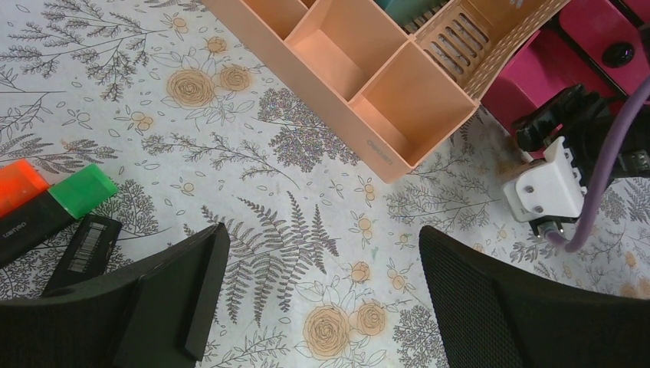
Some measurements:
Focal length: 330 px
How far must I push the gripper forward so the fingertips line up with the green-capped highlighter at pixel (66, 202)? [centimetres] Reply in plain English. 4.9 centimeters more.
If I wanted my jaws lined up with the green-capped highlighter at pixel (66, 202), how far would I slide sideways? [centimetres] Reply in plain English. Something like 17.0 centimeters to the left.
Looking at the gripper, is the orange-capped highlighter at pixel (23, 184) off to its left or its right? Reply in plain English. Easy: left.
